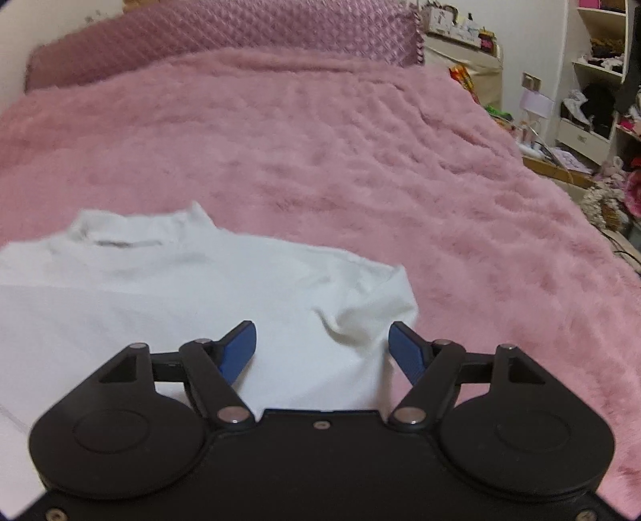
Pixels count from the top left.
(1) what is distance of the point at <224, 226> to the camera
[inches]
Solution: Close to 11.6 inches.
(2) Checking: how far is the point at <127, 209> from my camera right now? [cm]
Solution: About 31.2 centimeters from the camera.
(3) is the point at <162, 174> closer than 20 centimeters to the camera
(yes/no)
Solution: no
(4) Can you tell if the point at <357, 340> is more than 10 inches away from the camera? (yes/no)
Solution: no
